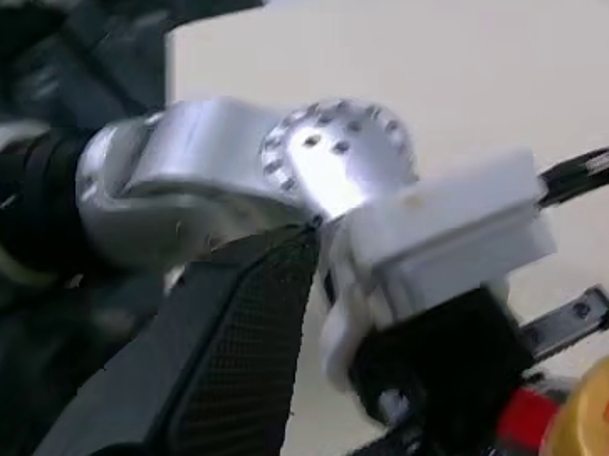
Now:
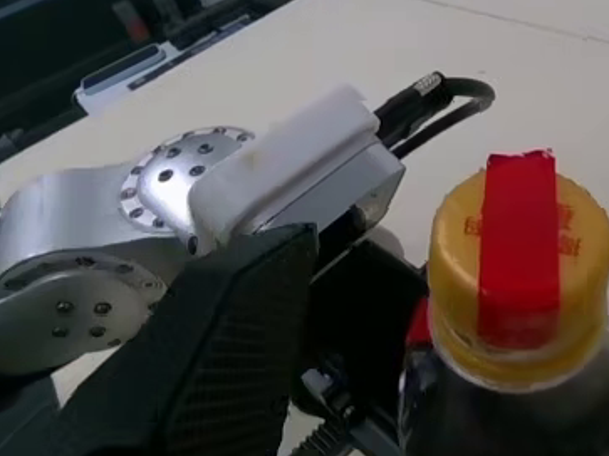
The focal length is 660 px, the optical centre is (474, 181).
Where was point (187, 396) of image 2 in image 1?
on the gripper
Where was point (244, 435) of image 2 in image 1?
on the gripper
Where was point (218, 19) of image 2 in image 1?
out of view
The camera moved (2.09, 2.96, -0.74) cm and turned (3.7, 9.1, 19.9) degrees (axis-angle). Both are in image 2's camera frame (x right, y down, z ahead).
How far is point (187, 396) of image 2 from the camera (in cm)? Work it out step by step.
Same point in image 1: it moves with the camera, so can't triangulate
Depth by eye ≈ 6.0 cm
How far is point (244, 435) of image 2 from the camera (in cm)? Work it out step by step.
Same point in image 1: it moves with the camera, so can't triangulate
Depth by eye ≈ 7.3 cm
